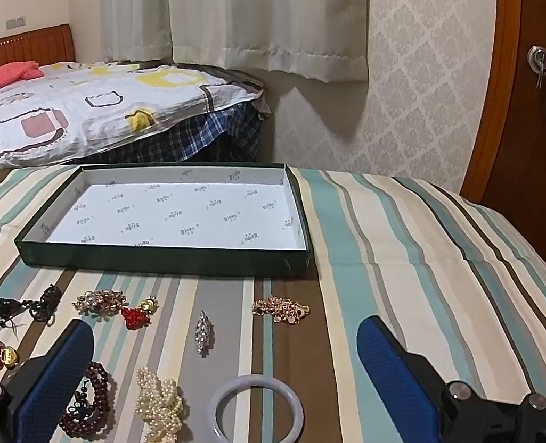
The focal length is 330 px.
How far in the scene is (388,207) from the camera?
1.553ft

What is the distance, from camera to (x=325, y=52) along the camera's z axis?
2.564 feet

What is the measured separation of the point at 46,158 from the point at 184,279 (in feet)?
1.924

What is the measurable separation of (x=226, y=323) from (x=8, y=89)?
6.336 feet

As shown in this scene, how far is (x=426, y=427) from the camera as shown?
6.3cm

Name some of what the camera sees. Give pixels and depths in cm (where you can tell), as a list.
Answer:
- green tray (163,263): 30.9 cm
- white bangle (255,417)

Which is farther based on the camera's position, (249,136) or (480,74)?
(249,136)

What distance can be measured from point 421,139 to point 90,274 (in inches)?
32.84

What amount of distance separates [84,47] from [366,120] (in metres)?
2.351

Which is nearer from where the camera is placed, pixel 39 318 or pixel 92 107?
pixel 39 318

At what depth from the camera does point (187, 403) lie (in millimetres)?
206

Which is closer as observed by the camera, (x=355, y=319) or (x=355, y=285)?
(x=355, y=319)

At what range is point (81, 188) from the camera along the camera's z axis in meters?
0.450

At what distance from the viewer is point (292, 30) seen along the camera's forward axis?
0.848 meters

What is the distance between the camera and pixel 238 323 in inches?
10.96

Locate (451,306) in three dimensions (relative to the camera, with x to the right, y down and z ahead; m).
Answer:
(0.202, 0.090, 0.315)

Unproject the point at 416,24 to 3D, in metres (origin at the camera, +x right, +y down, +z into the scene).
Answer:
(0.394, -0.506, 0.674)

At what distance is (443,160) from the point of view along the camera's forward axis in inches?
31.04
